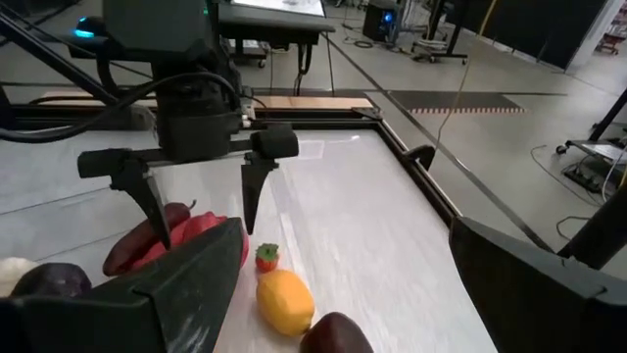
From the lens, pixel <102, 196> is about 0.47 m away.
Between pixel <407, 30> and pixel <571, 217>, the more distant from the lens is pixel <407, 30>.
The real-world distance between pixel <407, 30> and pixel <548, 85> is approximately 2.15 m.
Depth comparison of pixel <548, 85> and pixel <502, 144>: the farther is pixel <548, 85>.
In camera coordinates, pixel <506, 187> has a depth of 2.23 m.
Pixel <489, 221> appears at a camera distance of 1.91 m.
